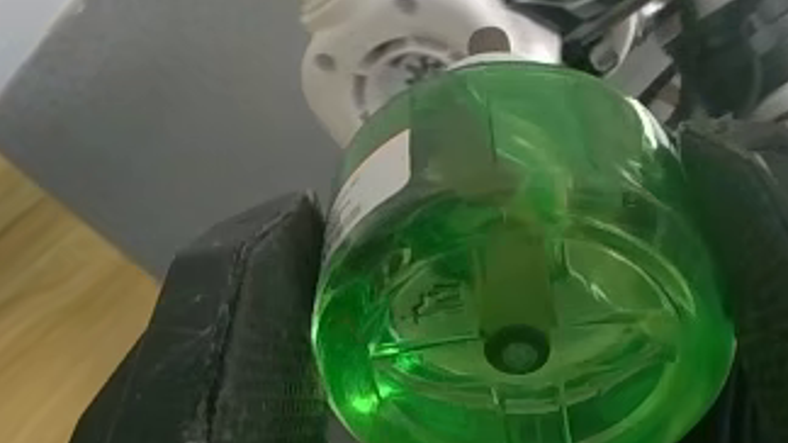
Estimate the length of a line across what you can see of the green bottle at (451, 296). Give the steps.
Physical span ≈ 4.1 cm
Edges: (312, 339), (691, 222)
Apparent span = √((691 − 312)² + (339 − 222)²) = 397 px
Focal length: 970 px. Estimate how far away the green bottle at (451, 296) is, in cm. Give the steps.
Depth = focal length × physical span / apparent span = 970 × 4.1 / 397 = 10.0 cm
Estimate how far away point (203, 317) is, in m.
0.078
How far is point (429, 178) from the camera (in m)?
0.097
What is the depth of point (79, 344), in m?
0.451
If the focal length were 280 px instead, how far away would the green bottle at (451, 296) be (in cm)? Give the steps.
Depth = focal length × physical span / apparent span = 280 × 4.1 / 397 = 2.9 cm
